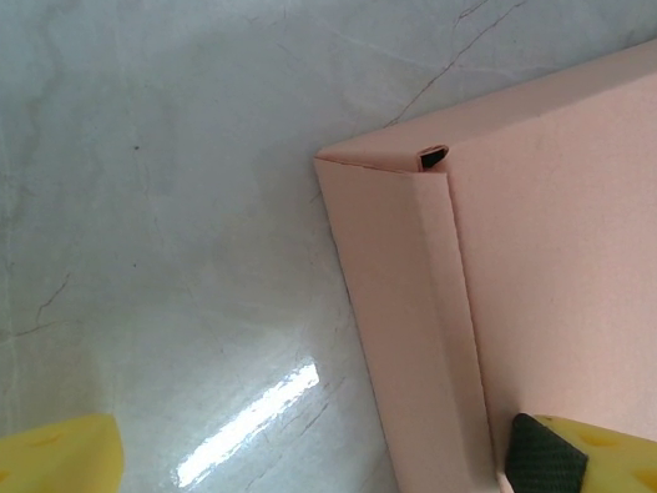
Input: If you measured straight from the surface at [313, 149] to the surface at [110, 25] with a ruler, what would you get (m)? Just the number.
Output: 0.045
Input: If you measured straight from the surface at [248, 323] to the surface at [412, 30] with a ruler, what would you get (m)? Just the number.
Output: 0.076
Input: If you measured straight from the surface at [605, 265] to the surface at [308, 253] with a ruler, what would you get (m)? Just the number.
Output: 0.060
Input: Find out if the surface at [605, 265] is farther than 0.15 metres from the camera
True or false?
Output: false
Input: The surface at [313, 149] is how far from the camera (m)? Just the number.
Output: 0.107
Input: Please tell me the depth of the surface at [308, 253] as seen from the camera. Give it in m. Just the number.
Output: 0.112
